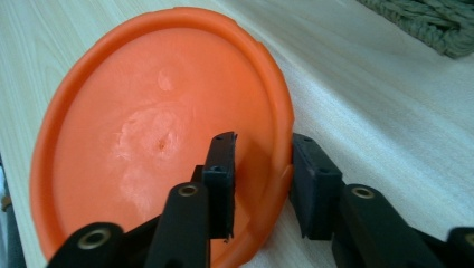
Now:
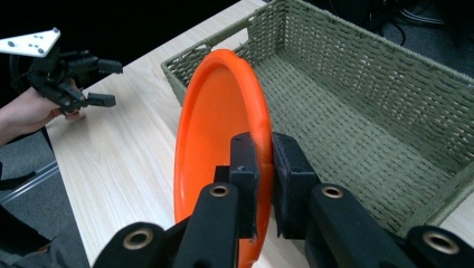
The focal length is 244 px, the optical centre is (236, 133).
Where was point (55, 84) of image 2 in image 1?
out of view
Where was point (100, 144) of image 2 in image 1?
out of view
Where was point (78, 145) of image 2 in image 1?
out of view
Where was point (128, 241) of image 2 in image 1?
on the gripper
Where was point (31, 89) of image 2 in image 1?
out of view
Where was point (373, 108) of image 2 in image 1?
out of view
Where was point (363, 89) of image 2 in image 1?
out of view
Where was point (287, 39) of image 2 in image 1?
out of view
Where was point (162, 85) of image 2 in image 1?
out of view
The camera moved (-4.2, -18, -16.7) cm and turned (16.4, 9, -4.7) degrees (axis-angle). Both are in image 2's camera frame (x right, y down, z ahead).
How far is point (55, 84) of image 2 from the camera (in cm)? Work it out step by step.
Same point in image 1: out of view, so can't triangulate
Depth: about 39.9 cm
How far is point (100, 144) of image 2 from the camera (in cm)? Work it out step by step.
Same point in image 1: out of view, so can't triangulate
Depth: about 47.2 cm
